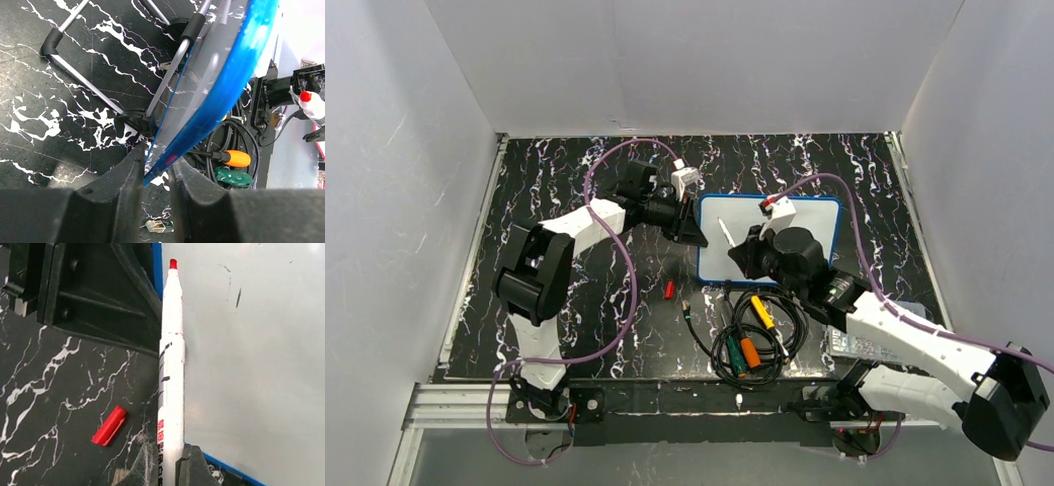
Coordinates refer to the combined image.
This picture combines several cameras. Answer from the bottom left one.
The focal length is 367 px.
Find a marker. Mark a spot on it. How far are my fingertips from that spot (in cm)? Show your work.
Where the fingertips would meet: pixel (173, 454), depth ≈ 14.9 cm
Marker: pixel (171, 357), depth ≈ 13.8 cm
Ahead = object depth − fingertip depth = 13.8 − 14.9 = -1.1 cm
Right of the fingertips ≈ 0.0 cm
Down from the fingertips ≈ -3.8 cm
Straight-line distance = √(ahead² + right² + down²) = √((-1.1)² + 0.0² + (-3.8)²) = 4.0 cm
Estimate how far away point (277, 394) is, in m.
0.213
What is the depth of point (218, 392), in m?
0.237
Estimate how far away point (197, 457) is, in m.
0.123
